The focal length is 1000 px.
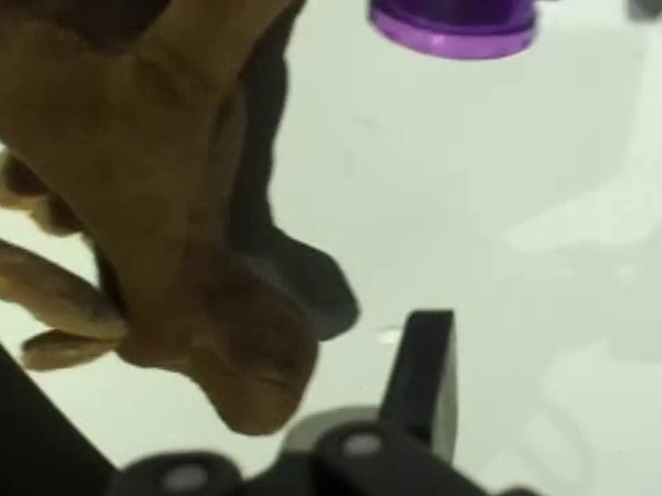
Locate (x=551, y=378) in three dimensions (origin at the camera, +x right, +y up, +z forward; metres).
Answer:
(0.082, -0.049, 0.367)

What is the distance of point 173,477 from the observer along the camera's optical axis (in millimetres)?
113

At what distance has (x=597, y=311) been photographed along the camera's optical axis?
342 millimetres

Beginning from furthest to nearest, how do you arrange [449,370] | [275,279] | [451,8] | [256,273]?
1. [275,279]
2. [256,273]
3. [451,8]
4. [449,370]

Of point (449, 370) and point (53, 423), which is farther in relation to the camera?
point (53, 423)

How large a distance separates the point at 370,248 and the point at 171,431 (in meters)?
0.138

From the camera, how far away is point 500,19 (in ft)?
0.775

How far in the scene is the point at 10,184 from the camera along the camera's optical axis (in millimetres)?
314

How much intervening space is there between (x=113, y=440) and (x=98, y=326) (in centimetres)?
13.6

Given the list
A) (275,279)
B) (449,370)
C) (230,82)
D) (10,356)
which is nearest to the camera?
(449,370)

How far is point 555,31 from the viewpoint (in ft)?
0.929

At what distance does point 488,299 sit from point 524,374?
0.038 metres

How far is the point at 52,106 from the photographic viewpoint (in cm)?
27.1

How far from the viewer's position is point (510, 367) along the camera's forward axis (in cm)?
36.8

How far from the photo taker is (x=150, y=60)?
0.260m

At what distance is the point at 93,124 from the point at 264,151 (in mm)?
74

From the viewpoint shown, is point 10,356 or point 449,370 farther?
point 10,356

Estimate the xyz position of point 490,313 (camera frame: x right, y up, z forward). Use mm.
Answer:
(57, -24, 354)

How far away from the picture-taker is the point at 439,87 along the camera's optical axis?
0.304 metres

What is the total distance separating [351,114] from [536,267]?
0.082 metres

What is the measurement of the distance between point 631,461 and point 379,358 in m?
0.108

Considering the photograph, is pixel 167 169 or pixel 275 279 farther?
pixel 275 279

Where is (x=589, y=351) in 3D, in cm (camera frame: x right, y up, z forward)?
(9.3, -3.8, 35.4)
